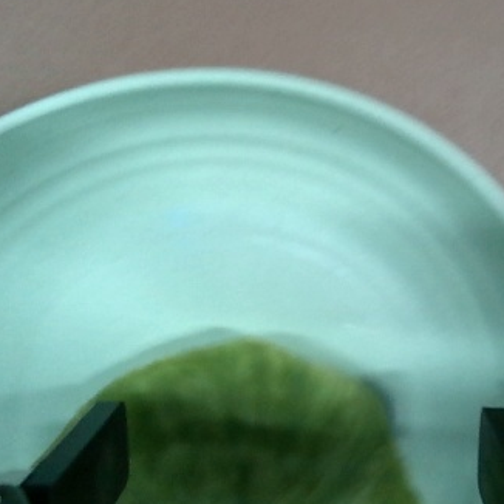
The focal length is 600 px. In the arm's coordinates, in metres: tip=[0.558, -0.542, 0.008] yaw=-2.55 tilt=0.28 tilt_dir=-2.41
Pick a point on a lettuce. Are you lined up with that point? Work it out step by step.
Lettuce: at (246, 456)
Going straight down, the gripper lands at: (304, 435)
Error right in the image ~ -0.016 m
Error up in the image ~ -0.005 m
Image right, in the arm's axes = (cos(yaw), sin(yaw)) = (cos(-2.55), sin(-2.55)) = (-0.830, -0.558)
Image up, in the arm's axes = (-sin(yaw), cos(yaw)) = (0.558, -0.830)
Move = error right * image right + error up * image up = -0.016 * (-0.830, -0.558) + (-0.005) * (0.558, -0.830) = (0.010, 0.013) m
Goal = tip + move = (0.558, -0.542) + (0.010, 0.013) = (0.568, -0.529) m
Distance to move = sqrt(0.010**2 + 0.013**2) = 0.016 m
Lined up (within 0.02 m)? 0.016 < 0.02, so yes
